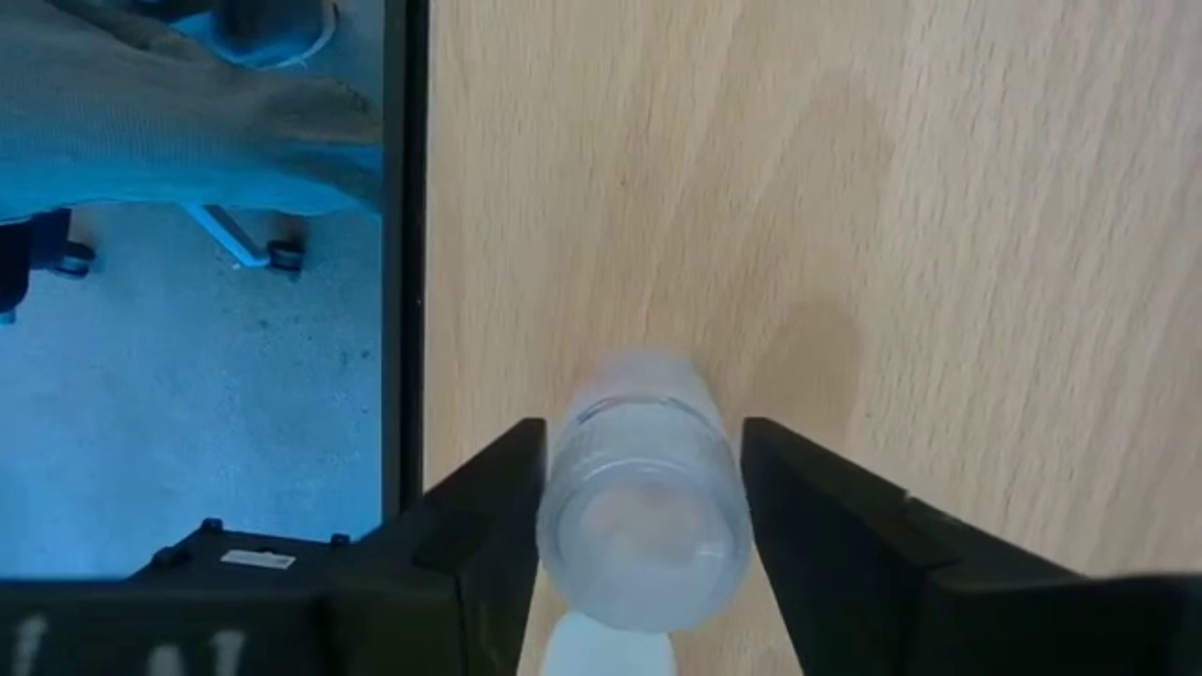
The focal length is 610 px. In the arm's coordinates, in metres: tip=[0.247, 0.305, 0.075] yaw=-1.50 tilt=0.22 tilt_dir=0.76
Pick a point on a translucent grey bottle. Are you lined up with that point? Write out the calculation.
Translucent grey bottle: pixel (639, 498)
Where the gripper would land: (659, 443)
Offset right in the picture: about -0.002 m
Offset up in the picture: about 0.000 m
Picture right, in the arm's axes = (cos(yaw), sin(yaw)) = (cos(-1.50), sin(-1.50)) = (0.071, -0.997)
Picture up, in the arm's axes = (-sin(yaw), cos(yaw)) = (0.997, 0.071)
Move = offset right * picture right + offset up * picture up = -0.002 * (0.071, -0.997) + 0.000 * (0.997, 0.071) = (0.000, 0.002) m
New position = tip + move = (0.247, 0.305) + (0.000, 0.002) = (0.247, 0.307) m
Distance to move = sqrt(0.000^2 + 0.002^2) = 0.002 m
Lined up (within 0.02 m)? 0.002 < 0.02, so yes
